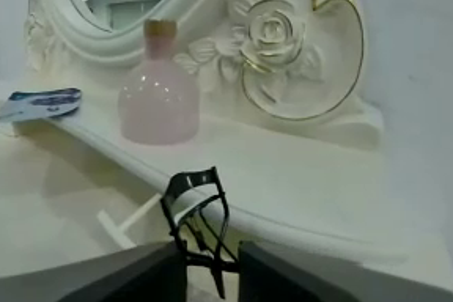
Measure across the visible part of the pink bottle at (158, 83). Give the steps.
Physical size ≈ 10.5 cm
Endpoints: (158, 21), (158, 143)
Size in the image = 143 - 21 = 122 px
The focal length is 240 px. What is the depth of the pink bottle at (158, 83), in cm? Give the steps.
Depth = focal length * physical size / size in the image = 240 * 10.5 / 122 = 20.7 cm
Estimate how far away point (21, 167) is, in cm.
29.9
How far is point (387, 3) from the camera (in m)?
0.162
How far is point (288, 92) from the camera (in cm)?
22.3
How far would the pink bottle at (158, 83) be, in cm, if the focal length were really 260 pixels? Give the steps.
Depth = focal length * physical size / size in the image = 260 * 10.5 / 122 = 22.4 cm
